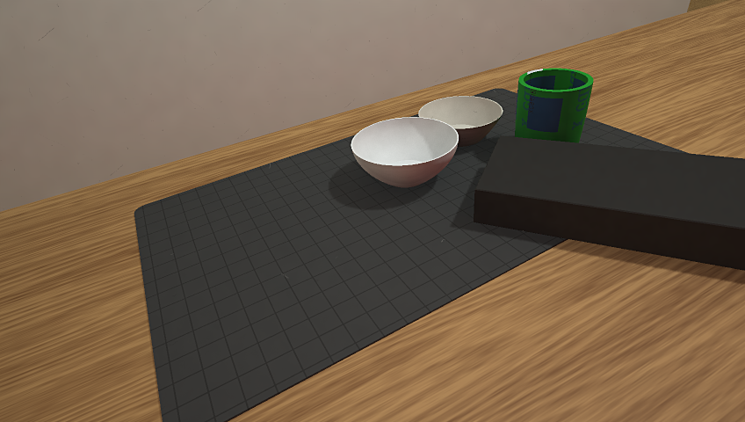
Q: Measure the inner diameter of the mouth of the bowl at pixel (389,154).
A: 0.11 m
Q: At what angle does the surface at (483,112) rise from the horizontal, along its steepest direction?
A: 57°
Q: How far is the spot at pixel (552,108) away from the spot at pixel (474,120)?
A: 0.13 m
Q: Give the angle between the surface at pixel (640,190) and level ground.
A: 0°
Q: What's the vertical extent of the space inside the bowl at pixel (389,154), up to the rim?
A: 0.04 m
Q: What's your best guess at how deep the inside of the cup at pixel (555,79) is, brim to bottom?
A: 0.07 m
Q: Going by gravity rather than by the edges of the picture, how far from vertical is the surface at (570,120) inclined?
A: 2°
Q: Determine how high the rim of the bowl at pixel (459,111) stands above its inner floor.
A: 0.03 m
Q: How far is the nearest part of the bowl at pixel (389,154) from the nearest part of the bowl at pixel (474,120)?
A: 0.01 m
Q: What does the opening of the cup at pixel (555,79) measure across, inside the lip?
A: 0.06 m
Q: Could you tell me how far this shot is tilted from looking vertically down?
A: 55°
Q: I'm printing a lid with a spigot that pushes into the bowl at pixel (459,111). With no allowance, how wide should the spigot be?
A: 0.10 m
